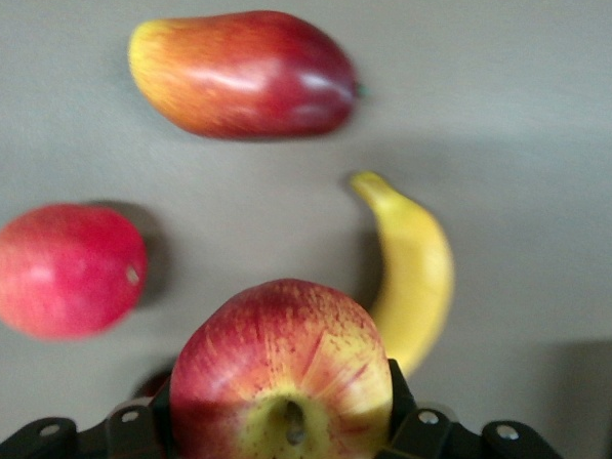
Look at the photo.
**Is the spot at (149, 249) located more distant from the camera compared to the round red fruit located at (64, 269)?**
Yep

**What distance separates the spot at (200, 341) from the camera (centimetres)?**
11.7 cm from the camera.

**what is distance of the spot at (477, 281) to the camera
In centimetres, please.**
Roughly 27.9 cm from the viewpoint.

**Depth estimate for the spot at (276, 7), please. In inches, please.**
It's 9.4 in away.

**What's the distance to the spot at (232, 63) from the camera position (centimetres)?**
Somewhere near 19.0 cm.

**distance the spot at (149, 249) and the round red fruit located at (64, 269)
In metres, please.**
Close to 0.070 m.

